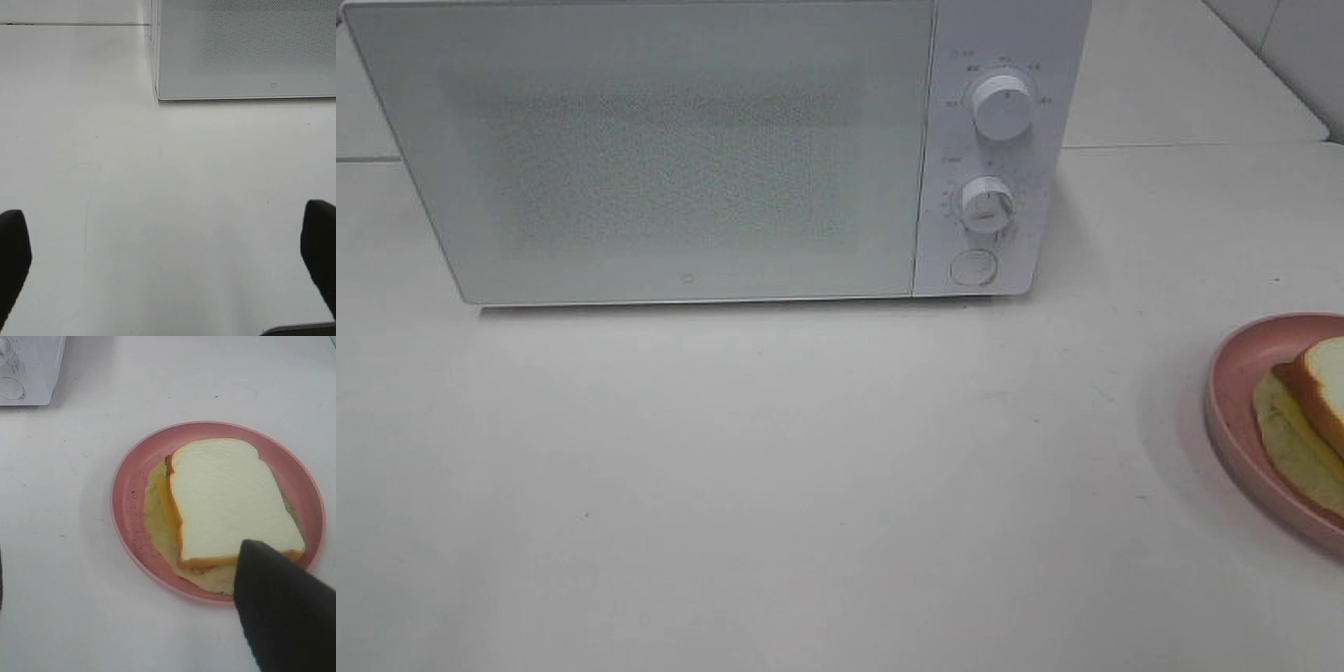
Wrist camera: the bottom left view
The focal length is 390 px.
how far do the fingers have to go forward to get to the round button @ column 9, row 387
39.3 cm
What's the left-right separation from the fingertips to the round button @ column 9, row 387?
12.7 cm to the left
